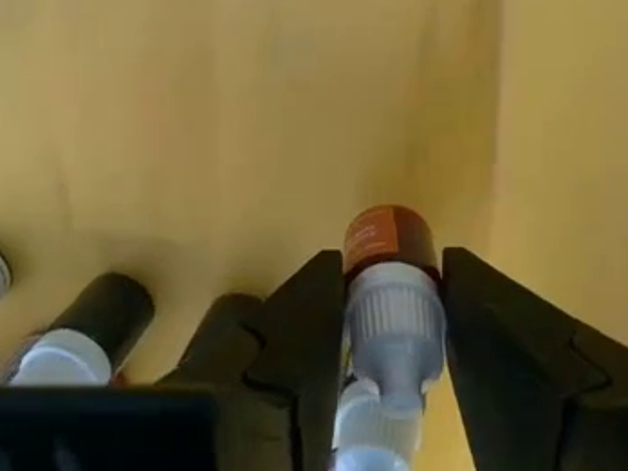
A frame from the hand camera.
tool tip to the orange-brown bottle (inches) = 0.7
